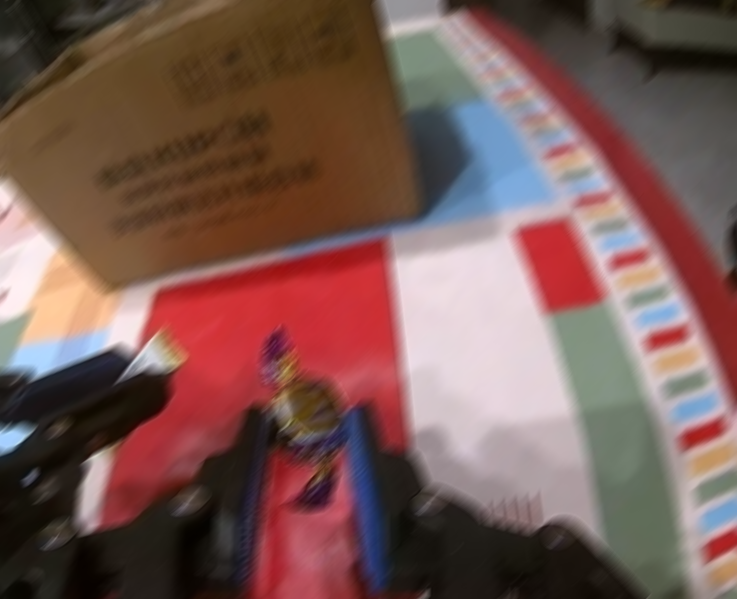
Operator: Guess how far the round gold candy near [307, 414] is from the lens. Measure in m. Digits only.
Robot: 0.119
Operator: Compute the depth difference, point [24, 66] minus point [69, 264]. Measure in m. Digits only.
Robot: 0.786
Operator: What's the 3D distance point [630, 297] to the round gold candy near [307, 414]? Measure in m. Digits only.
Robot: 0.171
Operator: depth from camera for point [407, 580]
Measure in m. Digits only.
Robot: 0.064
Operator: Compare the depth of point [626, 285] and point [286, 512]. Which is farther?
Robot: point [626, 285]
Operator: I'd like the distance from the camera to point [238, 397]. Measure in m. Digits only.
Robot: 0.210
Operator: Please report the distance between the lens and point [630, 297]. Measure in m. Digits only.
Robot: 0.195
